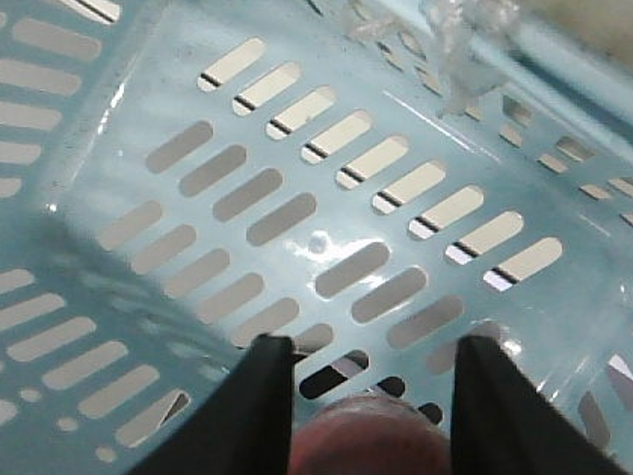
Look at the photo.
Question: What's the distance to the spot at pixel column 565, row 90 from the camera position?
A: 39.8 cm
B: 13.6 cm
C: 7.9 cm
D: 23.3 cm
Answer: B

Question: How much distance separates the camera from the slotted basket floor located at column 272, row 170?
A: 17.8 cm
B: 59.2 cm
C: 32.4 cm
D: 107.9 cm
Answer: C

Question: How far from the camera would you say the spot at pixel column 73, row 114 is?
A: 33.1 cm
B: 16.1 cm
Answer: A

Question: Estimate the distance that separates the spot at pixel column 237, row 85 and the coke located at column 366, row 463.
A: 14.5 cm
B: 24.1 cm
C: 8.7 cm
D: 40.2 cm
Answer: B

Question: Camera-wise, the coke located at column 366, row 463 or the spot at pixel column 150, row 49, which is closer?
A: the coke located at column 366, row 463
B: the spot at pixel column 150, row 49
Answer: A

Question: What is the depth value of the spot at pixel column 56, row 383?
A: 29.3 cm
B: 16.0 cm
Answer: A

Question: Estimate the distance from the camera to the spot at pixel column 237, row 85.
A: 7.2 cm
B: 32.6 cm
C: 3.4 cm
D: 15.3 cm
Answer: B

